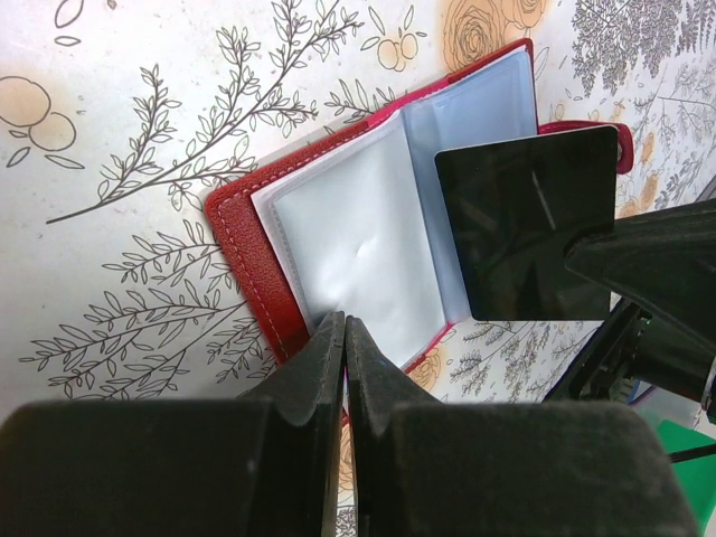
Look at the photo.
Operator: Camera-wise, the point at (156, 205) or the point at (366, 92), which is closer?
Robot: point at (156, 205)
Operator: Would the point at (363, 329) be more than 9 cm from the camera in this shot? Reply YES or NO.
Robot: YES
Operator: Based on this photo, what's the distance between the point at (628, 338) and the point at (366, 92)? (in centimeters) Leave out the unit.
Robot: 33.3
Operator: So how far away from us is the point at (550, 242) in this picture? (in centimeters) Leave out the unit.
Robot: 15.6
Operator: which of the point at (257, 265) and the point at (628, 338) does the camera see from farther away
Robot: point at (628, 338)
